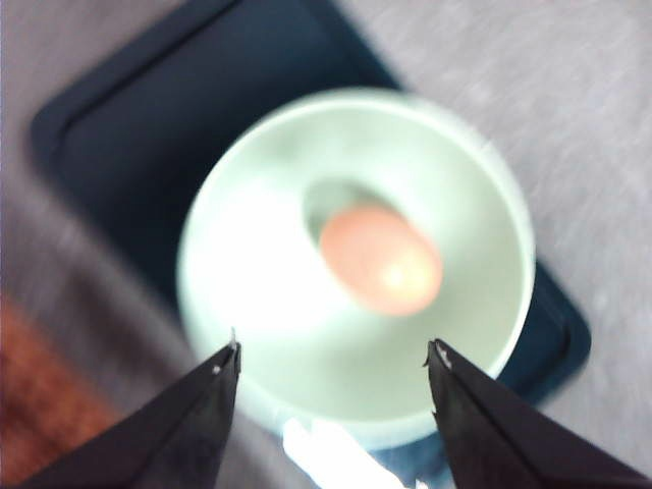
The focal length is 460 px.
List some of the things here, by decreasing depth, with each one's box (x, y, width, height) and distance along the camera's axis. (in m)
- dark blue tray: [33, 0, 557, 484]; 0.220 m
- pale green bowl: [178, 89, 357, 360]; 0.215 m
- brown egg: [320, 205, 123, 111]; 0.209 m
- brown cloth: [0, 293, 118, 191]; 0.208 m

